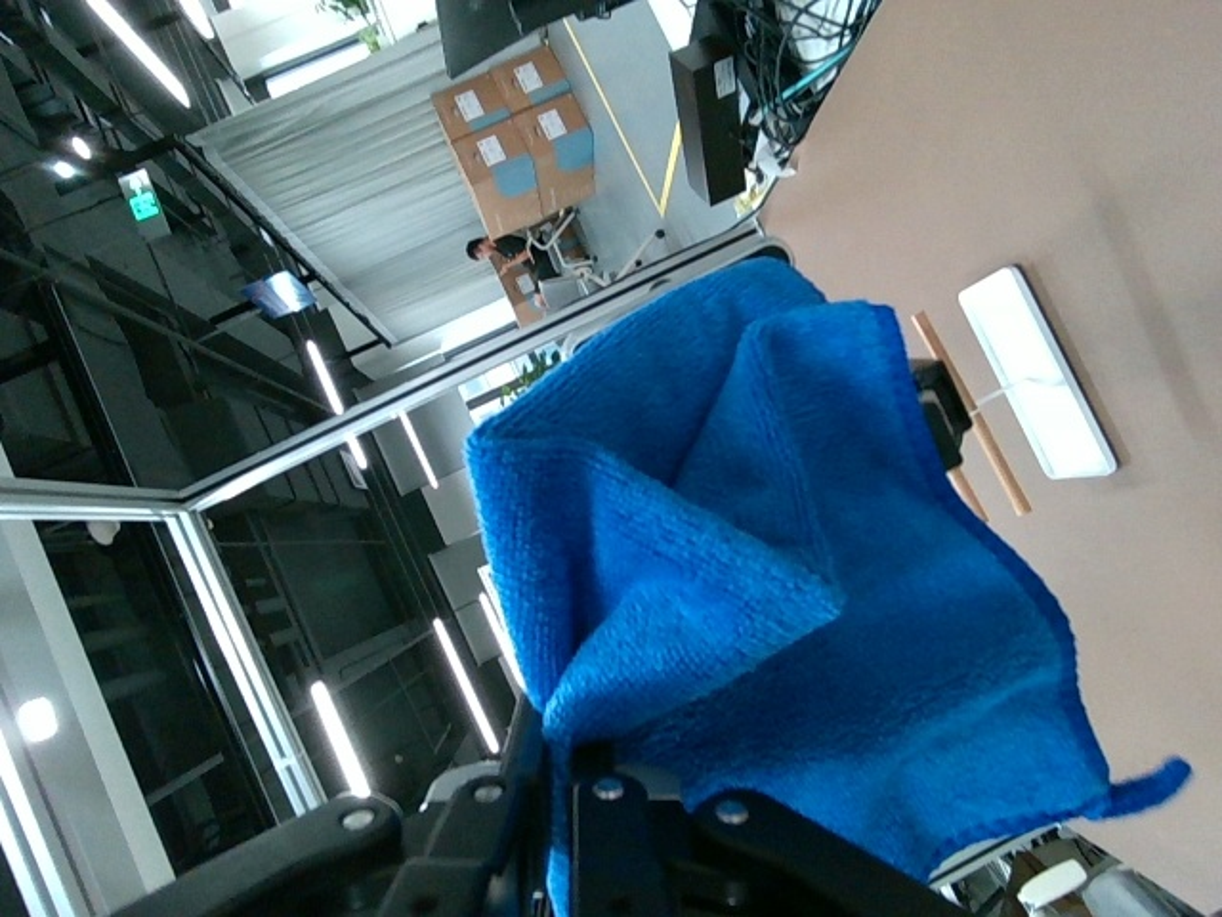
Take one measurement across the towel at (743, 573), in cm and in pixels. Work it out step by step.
Real size ≈ 12.2 cm
Edge pixels: (592, 340), (934, 867)
Size in pixels = sqrt((934 - 592)^2 + (867 - 340)^2) = 628 px
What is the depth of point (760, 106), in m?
1.046
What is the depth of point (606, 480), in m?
0.132
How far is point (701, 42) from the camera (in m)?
1.063
